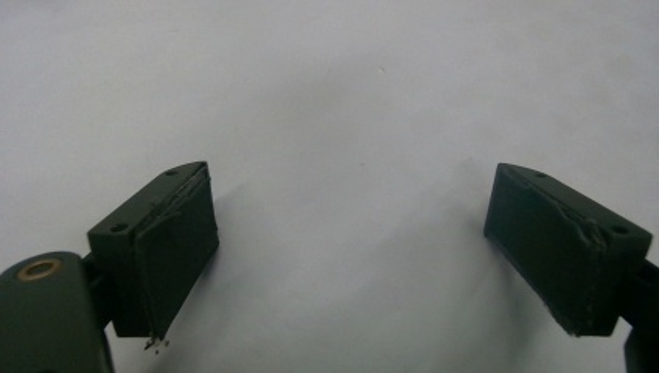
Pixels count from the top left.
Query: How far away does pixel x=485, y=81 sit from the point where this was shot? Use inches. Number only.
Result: 5.1
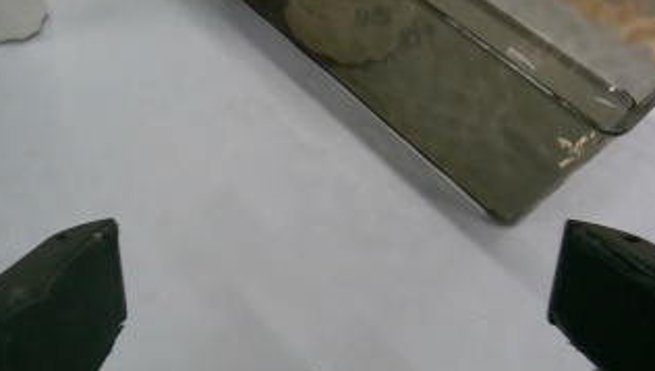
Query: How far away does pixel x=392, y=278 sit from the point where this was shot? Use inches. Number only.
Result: 8.3
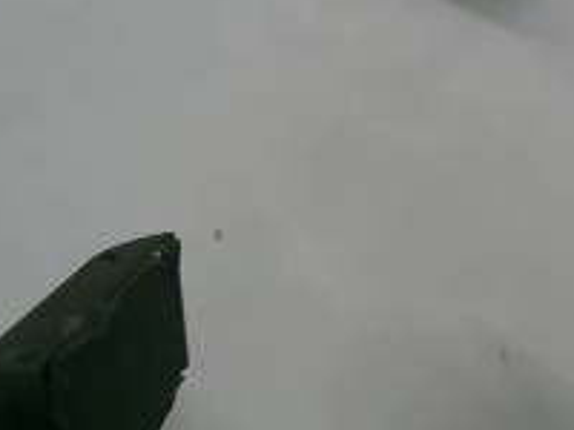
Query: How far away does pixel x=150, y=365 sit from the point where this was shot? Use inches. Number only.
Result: 3.4
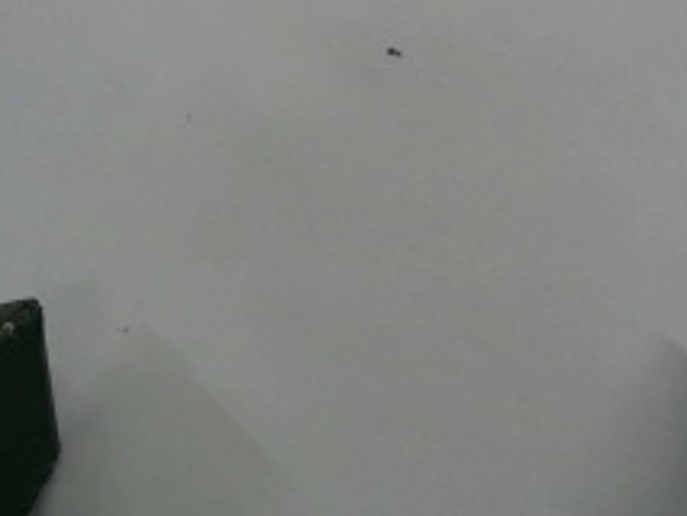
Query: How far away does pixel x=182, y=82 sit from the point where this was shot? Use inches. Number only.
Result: 4.9
